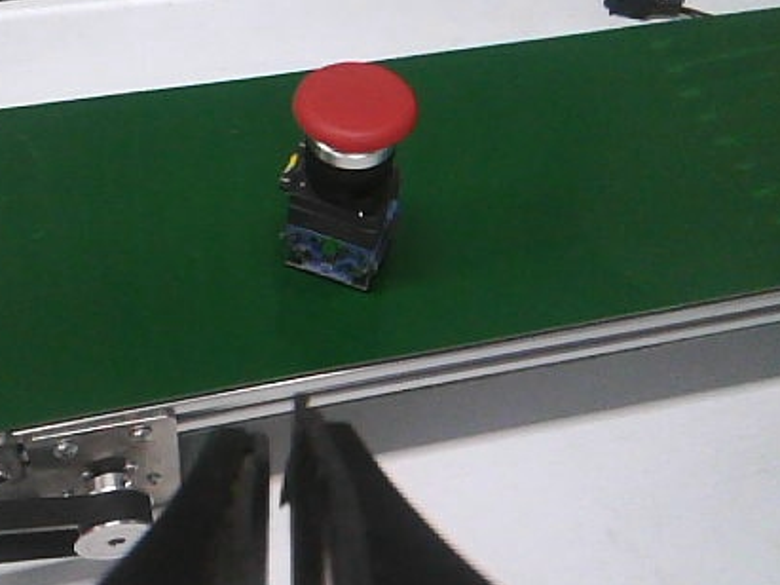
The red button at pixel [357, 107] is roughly 3.8 centimetres across.
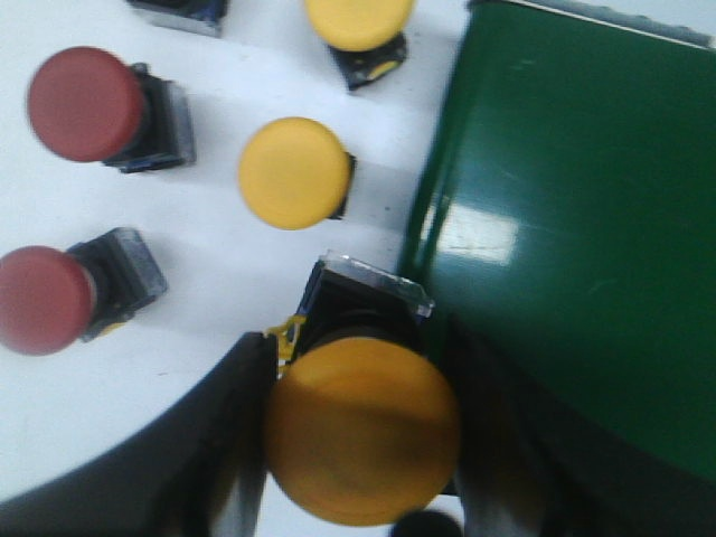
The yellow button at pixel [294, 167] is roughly 3.8 centimetres across.
